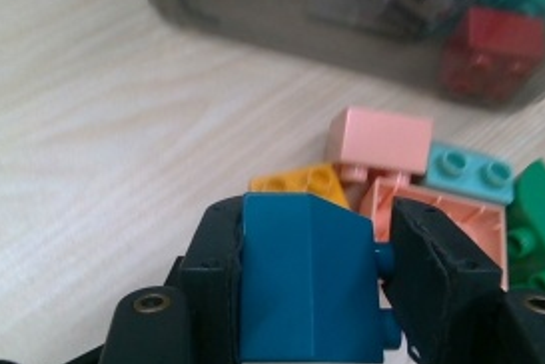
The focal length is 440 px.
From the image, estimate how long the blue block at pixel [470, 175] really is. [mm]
29 mm
